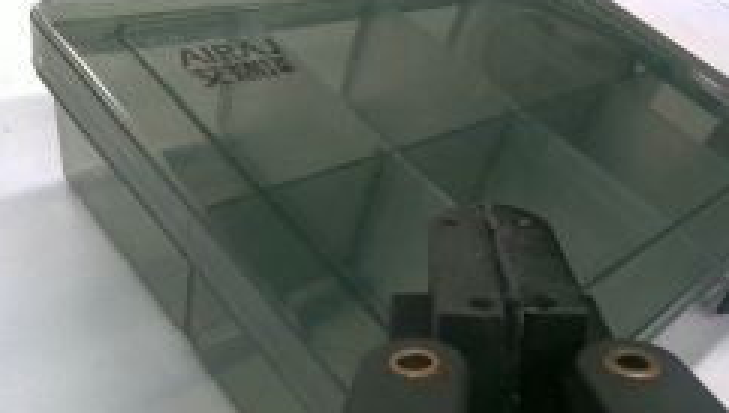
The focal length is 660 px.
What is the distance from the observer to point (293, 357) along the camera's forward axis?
0.339 ft

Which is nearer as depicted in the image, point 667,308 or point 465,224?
point 465,224

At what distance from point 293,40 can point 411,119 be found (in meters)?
0.040

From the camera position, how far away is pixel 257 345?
0.109 metres

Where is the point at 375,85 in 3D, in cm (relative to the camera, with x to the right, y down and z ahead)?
(0.3, -3.1, 17.3)

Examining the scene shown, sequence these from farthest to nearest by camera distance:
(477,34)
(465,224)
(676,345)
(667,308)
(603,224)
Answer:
(477,34) → (676,345) → (603,224) → (667,308) → (465,224)

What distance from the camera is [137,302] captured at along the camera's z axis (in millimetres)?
153

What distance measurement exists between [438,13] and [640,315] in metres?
0.136

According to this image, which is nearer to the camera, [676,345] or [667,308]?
[667,308]

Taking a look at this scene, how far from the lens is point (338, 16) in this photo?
19.7cm

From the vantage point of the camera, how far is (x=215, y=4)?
0.176m

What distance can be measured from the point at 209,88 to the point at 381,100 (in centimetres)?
4.2

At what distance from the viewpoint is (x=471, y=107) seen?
0.578 ft

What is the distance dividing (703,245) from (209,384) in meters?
0.117

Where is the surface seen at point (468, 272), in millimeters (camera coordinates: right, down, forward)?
(14, 9, 88)

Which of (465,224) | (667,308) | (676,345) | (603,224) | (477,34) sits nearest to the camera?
(465,224)

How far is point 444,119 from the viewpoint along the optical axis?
0.168 m

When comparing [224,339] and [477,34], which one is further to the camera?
[477,34]

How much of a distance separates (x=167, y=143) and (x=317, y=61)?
5.6 cm

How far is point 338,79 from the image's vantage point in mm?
170

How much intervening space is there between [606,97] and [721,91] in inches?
2.00

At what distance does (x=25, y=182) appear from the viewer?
6.82 inches

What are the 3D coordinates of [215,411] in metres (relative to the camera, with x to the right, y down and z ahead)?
(-0.031, 0.043, 0.137)
